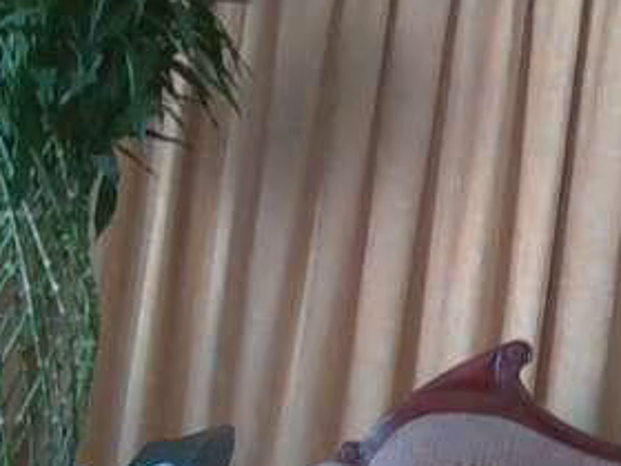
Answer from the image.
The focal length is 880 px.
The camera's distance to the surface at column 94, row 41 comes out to 180 centimetres.
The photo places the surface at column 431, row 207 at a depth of 241 centimetres.
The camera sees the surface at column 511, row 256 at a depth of 234 centimetres.
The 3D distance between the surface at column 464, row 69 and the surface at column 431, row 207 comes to 39 centimetres.
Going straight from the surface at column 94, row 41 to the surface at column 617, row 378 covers 152 centimetres.
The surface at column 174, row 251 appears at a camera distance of 253 centimetres.
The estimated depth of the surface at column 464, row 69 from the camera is 240 centimetres.
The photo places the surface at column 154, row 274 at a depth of 252 centimetres.
